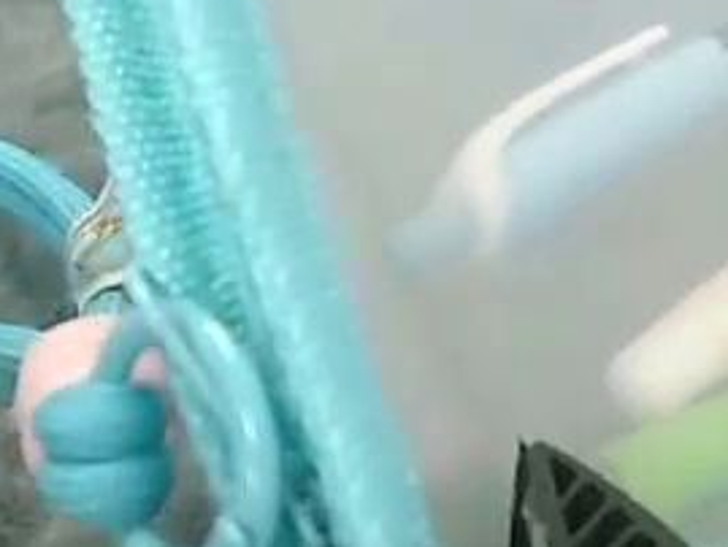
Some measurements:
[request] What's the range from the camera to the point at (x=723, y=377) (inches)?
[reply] Approx. 8.0 in
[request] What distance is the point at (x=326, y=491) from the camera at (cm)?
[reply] Approx. 10.8 cm
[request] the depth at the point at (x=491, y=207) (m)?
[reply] Approx. 0.204 m
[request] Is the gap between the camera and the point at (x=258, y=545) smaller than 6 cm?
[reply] No
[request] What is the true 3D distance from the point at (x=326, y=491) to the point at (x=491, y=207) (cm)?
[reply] Approx. 10.3 cm
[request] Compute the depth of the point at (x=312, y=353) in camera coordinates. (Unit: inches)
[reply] Approx. 4.3 in
